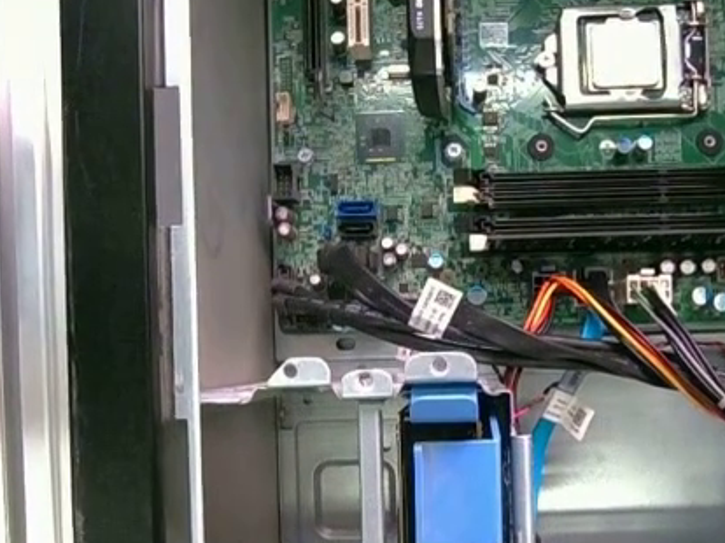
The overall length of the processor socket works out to 7.5 cm.
